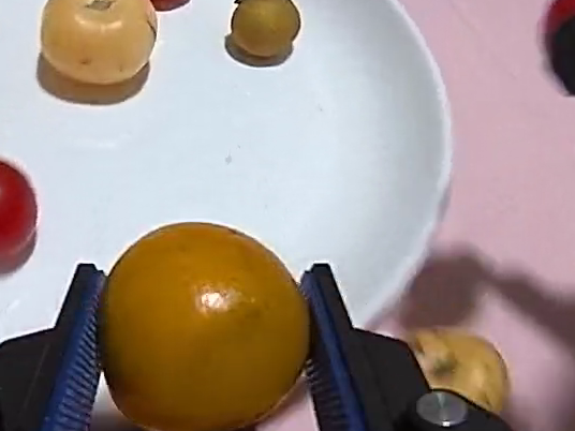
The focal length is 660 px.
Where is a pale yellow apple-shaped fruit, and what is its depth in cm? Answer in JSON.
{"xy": [99, 30], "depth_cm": 22.9}
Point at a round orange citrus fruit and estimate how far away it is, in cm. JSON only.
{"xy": [206, 328], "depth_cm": 9.5}
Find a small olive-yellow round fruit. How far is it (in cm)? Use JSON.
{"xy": [265, 23], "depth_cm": 25.7}
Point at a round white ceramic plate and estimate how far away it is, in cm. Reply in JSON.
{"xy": [319, 167], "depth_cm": 23.8}
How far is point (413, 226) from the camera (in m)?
0.195
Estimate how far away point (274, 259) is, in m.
0.110
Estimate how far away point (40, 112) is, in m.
0.240
